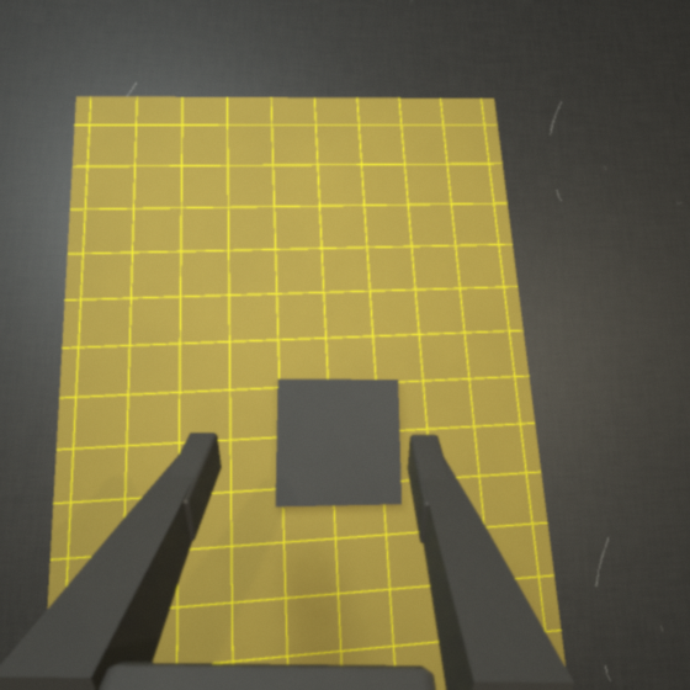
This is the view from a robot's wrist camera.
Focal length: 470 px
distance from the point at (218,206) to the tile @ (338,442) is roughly 0.14 meters
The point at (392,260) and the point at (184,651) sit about 0.21 meters from each other.
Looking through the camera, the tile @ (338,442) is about 0.23 meters away.
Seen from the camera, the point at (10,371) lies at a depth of 0.23 meters.
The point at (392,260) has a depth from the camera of 0.25 meters.
